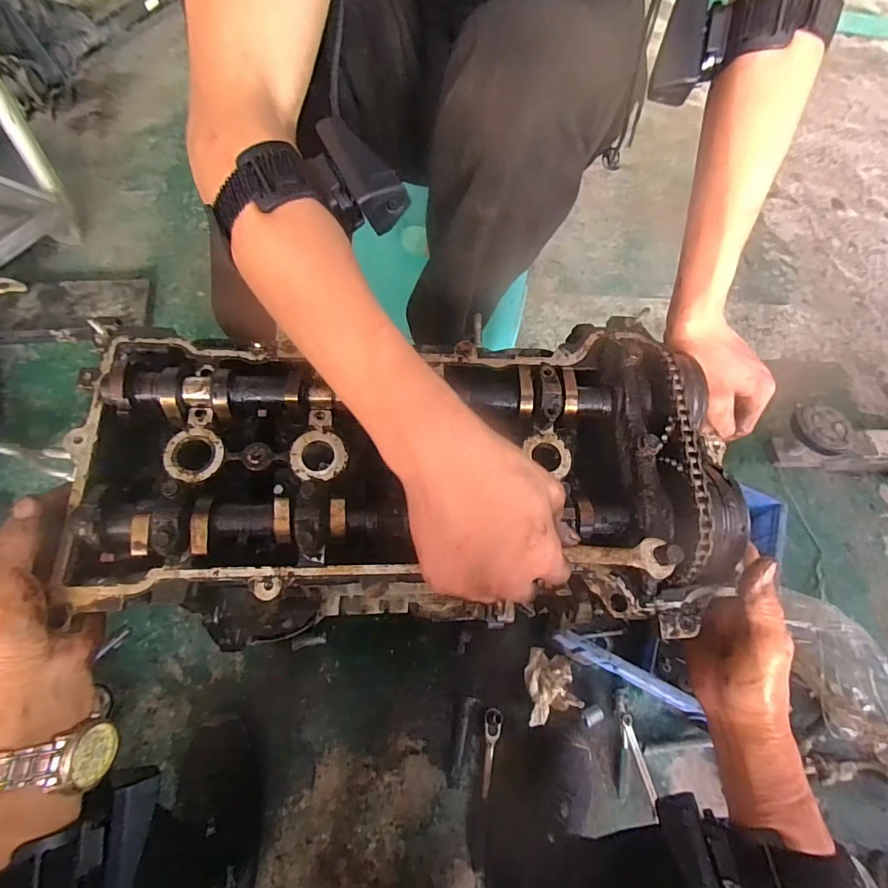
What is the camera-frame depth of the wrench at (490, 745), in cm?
69.7
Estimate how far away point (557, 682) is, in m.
0.724
